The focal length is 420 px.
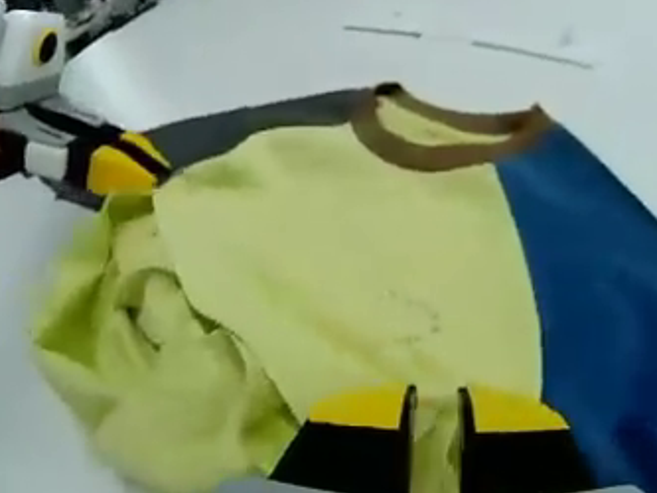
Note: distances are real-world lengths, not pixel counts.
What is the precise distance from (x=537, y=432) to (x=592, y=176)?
0.155m

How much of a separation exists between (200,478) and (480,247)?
15.4 centimetres

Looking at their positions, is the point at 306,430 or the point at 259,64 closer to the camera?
the point at 306,430

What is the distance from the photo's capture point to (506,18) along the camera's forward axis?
1.067ft

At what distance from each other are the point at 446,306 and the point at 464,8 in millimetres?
348

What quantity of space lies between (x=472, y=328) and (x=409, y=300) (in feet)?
0.099

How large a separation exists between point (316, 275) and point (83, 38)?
546.8cm

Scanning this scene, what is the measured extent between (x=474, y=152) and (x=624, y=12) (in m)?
0.256

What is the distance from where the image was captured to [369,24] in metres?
0.407

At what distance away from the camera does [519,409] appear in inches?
3.39

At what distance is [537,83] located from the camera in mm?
248

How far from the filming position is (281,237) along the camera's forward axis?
221mm

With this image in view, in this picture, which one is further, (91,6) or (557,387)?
(91,6)

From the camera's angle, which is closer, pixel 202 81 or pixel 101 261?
pixel 101 261

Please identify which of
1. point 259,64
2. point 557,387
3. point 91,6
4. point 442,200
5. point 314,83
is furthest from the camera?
point 91,6

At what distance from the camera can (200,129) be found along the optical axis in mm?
373

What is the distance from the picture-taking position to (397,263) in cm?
19.0

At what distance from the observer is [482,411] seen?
0.290ft

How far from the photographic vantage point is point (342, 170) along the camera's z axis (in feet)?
0.808

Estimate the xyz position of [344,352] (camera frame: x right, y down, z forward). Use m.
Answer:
(0.005, 0.041, 0.158)

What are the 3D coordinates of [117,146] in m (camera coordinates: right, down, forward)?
(-0.148, -0.061, 0.255)

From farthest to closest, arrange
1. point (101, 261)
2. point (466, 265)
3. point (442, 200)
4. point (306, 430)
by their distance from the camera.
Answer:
point (101, 261), point (442, 200), point (466, 265), point (306, 430)

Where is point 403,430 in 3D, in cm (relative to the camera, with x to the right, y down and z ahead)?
(1.4, 4.0, 8.4)
